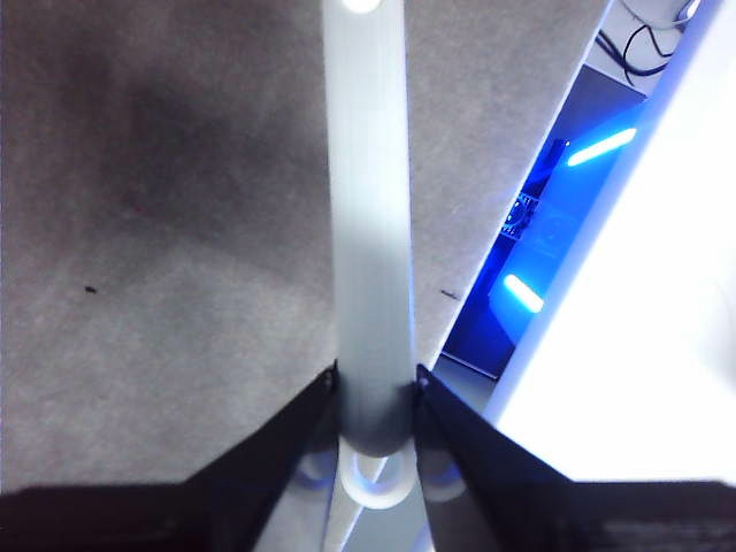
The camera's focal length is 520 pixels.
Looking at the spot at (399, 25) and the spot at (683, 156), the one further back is the spot at (683, 156).
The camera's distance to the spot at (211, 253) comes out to 22.9 cm.
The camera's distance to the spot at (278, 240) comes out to 22.9 cm.
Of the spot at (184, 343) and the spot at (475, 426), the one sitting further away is the spot at (184, 343).
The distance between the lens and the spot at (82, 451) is 24.2 cm.
